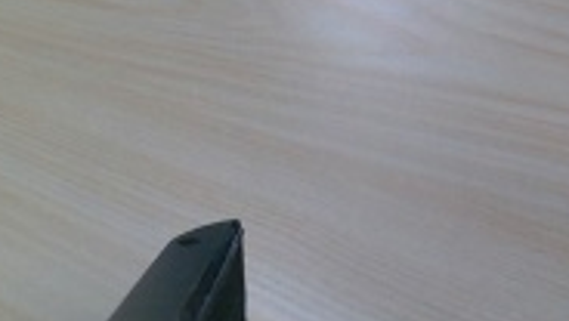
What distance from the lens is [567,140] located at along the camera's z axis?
0.177m

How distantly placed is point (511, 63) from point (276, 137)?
7.6 centimetres

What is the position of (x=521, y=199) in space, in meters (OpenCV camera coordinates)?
(0.061, 0.010, 0.167)

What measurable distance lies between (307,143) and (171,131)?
0.156 feet

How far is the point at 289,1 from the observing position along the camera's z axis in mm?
260

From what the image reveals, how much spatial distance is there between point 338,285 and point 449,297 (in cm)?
2.8

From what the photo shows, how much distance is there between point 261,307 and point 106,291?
0.147 ft

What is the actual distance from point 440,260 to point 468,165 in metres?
0.034

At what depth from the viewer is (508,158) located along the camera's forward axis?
17.8cm

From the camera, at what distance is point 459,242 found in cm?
16.2

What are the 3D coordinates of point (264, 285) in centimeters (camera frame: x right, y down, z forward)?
(-0.5, 3.2, 16.9)

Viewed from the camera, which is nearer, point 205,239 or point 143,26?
point 205,239

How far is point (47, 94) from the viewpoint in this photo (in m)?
0.254

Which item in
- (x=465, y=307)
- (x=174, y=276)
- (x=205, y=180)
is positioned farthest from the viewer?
(x=205, y=180)

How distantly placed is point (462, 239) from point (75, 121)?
14.1 cm

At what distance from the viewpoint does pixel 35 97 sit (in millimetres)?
254

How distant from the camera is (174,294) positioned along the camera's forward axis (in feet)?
0.265

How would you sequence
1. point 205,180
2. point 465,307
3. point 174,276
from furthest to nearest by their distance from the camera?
point 205,180
point 465,307
point 174,276

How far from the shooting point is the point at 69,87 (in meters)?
0.253

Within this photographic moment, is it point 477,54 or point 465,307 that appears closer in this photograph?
point 465,307

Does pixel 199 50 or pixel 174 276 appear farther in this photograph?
pixel 199 50

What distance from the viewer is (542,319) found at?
5.53 inches

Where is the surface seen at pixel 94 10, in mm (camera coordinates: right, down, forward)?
(-75, -59, 287)
